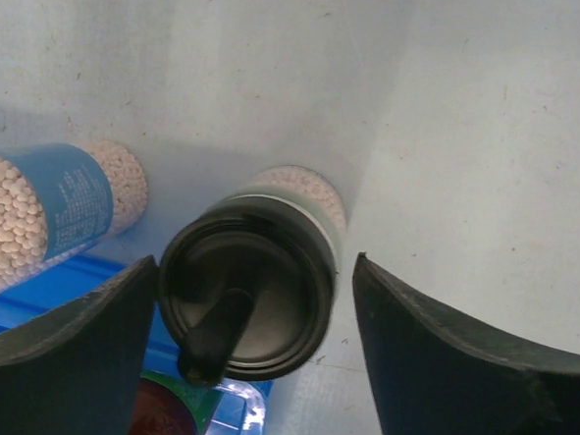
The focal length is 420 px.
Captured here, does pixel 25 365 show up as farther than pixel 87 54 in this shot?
No

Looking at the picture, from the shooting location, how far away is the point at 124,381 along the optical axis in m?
0.108

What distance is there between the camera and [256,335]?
5.49 inches

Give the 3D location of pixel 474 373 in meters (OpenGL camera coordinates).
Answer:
(0.029, -0.025, -0.069)

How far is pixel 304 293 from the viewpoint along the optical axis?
13.3cm

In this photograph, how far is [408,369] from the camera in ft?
0.319

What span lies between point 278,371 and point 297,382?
13.7cm

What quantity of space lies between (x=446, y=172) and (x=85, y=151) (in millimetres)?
186

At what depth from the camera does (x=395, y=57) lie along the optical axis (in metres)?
0.215

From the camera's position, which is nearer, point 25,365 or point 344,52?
point 25,365

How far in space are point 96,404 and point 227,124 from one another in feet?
0.567

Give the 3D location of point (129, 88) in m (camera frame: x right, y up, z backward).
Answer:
(-0.094, 0.075, -0.239)

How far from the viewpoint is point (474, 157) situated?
8.69 inches

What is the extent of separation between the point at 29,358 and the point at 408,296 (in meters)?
0.083

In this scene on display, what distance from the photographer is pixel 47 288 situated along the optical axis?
0.213 meters

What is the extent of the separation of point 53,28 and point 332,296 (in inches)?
8.88

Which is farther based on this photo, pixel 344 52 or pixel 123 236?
pixel 123 236

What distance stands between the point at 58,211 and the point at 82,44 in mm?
120

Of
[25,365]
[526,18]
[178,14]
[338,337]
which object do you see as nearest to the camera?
[25,365]

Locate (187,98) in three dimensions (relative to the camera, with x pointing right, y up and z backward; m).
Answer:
(-0.058, 0.067, -0.235)

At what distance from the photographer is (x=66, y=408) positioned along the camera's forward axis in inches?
2.96

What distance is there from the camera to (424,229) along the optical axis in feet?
0.766

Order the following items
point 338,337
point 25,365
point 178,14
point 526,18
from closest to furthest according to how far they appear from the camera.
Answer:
1. point 25,365
2. point 526,18
3. point 178,14
4. point 338,337
